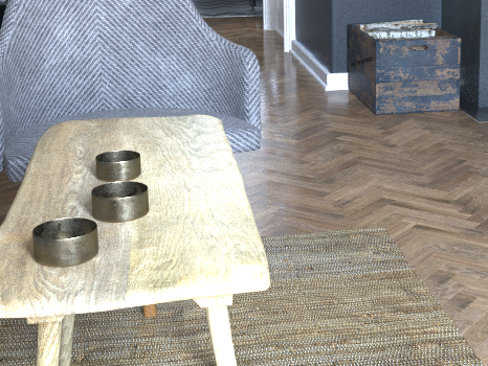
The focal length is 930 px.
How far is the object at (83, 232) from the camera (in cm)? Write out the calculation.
Edge pixels: (139, 154), (43, 264)
Real span ≈ 19.0 cm
Span in pixels = √((139 − 43)² + (264 − 154)²) = 146 px
Depth = focal length × real span / span in pixels = 930 × 19.0 / 146 = 121.0 cm
